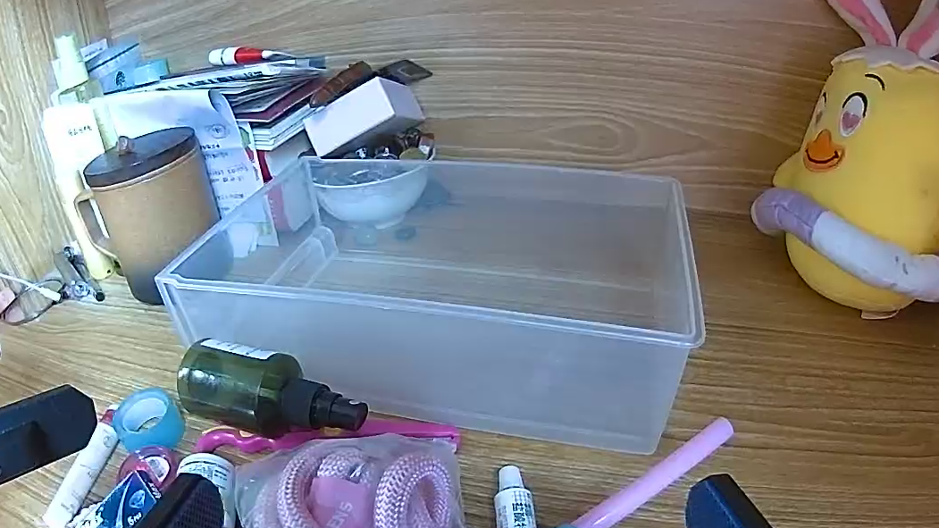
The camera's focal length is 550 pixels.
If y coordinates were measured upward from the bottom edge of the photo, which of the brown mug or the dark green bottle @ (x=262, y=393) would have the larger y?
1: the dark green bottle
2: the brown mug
2
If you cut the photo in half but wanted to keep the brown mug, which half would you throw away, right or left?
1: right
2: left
1
